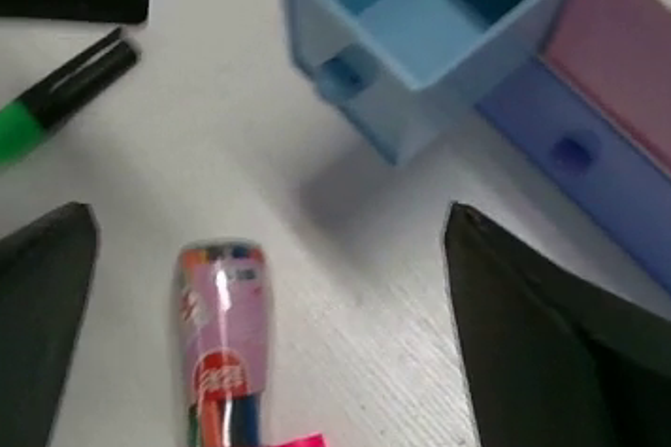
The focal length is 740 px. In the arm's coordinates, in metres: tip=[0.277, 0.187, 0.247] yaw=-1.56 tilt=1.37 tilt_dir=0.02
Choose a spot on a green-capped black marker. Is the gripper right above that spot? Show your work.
Green-capped black marker: at (17, 129)
Spot straight below the gripper: (301, 400)
Offset right in the picture ≈ -0.159 m
Offset up in the picture ≈ 0.140 m
Picture right, in the arm's axes = (cos(yaw), sin(yaw)) = (cos(-1.56), sin(-1.56)) = (0.011, -1.000)
Picture up, in the arm's axes = (-sin(yaw), cos(yaw)) = (1.000, 0.011)
Move = offset right × picture right + offset up × picture up = -0.159 × (0.011, -1.000) + 0.140 × (1.000, 0.011) = (0.138, 0.161) m
New position = tip + move = (0.277, 0.187) + (0.138, 0.161) = (0.415, 0.348) m
Length of the move = √(0.138² + 0.161²) = 0.212 m
Lined up (within 0.02 m)? 0.212 ≥ 0.02, so no
